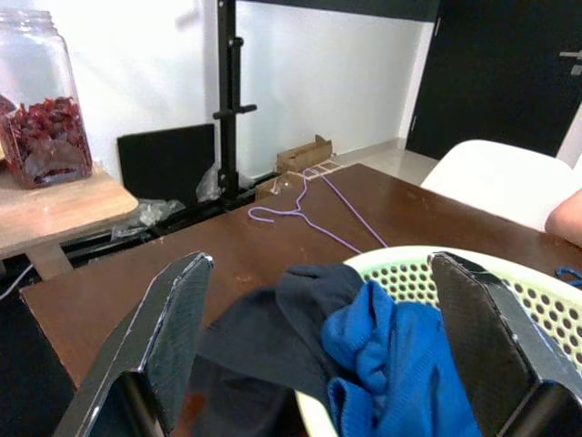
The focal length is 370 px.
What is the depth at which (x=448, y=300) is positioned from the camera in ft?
0.33

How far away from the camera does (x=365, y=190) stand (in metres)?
0.76

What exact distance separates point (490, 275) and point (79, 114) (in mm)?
678

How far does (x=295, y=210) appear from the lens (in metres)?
0.66

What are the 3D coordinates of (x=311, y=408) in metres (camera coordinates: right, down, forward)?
(0.011, 0.122, 0.236)

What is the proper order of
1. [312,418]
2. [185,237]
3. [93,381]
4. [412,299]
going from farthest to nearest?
[185,237]
[412,299]
[312,418]
[93,381]

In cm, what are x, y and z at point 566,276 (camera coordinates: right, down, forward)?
(40.3, 8.7, 54.6)

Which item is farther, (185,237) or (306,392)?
(185,237)

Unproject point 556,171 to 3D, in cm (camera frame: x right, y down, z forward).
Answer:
(53.3, -9.4, 75.0)

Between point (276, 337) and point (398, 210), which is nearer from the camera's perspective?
point (276, 337)

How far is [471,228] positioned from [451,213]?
0.173 ft

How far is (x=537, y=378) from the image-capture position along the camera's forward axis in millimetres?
63

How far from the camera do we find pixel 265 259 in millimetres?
529

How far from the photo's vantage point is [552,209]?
2.364 ft

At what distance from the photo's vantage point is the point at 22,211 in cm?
55.8

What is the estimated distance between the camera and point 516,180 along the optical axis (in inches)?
30.56

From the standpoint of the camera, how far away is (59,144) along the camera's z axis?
601 mm

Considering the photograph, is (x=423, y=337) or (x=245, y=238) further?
(x=245, y=238)

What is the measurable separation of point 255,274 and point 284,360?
0.759ft

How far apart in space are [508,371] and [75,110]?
685mm

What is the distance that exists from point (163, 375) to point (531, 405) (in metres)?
0.07

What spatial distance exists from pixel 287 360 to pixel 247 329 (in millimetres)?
58

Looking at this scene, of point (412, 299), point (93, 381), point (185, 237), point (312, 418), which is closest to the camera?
point (93, 381)
